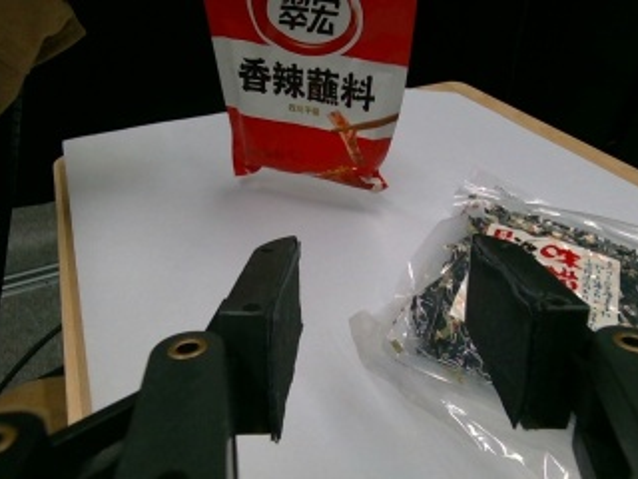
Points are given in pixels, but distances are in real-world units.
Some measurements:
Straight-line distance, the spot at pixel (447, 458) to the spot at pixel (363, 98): 0.25 meters.
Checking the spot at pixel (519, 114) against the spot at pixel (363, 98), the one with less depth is the spot at pixel (363, 98).
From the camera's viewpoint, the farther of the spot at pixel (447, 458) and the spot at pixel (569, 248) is the spot at pixel (569, 248).
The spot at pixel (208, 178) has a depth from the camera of 0.43 meters.
